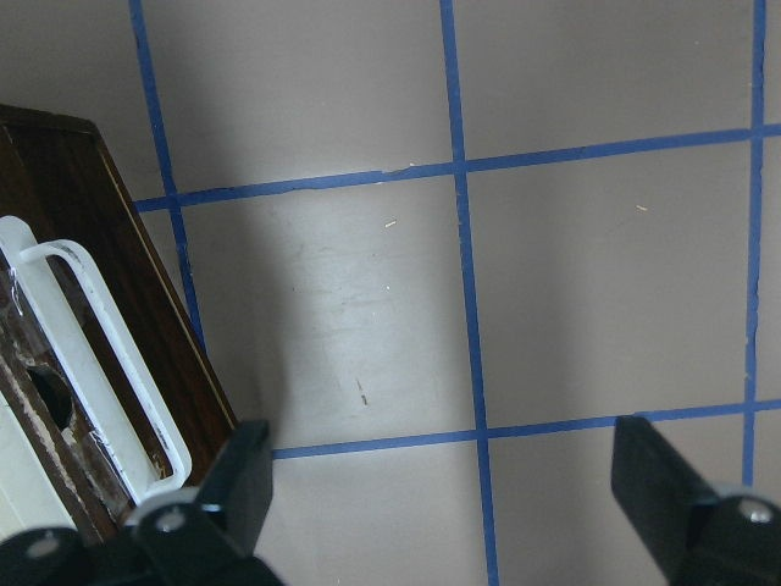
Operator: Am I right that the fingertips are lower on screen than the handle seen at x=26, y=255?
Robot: Yes.
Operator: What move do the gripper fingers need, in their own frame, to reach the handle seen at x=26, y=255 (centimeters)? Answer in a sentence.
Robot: Move the gripper 22.0 cm left, 2.6 cm up and 15.6 cm forward.
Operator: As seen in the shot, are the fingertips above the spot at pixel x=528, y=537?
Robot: Yes.
